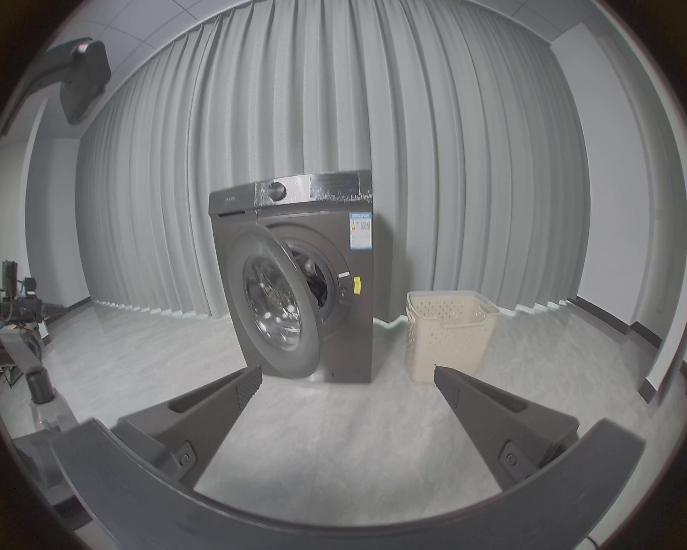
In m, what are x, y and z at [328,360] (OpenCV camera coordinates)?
(-0.062, 0.349, 0.719)

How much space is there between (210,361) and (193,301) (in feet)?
2.285

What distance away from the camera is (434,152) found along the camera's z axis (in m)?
0.899

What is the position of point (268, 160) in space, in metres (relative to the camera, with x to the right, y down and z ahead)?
(-0.463, -0.716, 0.999)

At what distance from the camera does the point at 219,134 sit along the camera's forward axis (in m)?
0.943

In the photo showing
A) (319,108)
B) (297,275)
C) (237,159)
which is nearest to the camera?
(297,275)

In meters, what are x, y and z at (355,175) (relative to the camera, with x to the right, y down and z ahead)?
(0.037, -0.297, 0.515)

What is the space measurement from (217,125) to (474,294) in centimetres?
191.5

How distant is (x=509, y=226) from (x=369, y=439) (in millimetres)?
1457

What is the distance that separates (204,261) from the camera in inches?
47.21

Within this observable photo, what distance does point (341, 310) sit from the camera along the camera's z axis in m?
0.651

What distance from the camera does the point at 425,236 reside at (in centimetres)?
107.9

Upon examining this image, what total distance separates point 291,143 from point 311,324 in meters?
1.064

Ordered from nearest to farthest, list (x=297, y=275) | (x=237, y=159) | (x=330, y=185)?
(x=297, y=275) < (x=330, y=185) < (x=237, y=159)

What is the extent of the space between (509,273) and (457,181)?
0.784m

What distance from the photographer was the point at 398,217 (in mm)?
1050

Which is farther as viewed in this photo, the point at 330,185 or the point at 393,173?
the point at 393,173

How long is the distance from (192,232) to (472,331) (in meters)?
1.757

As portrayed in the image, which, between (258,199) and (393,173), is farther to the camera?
(393,173)

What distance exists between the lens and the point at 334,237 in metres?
0.574

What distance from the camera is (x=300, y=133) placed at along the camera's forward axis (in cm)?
95.5

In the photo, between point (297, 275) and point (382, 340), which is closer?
point (297, 275)

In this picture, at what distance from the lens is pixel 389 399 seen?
67.0cm
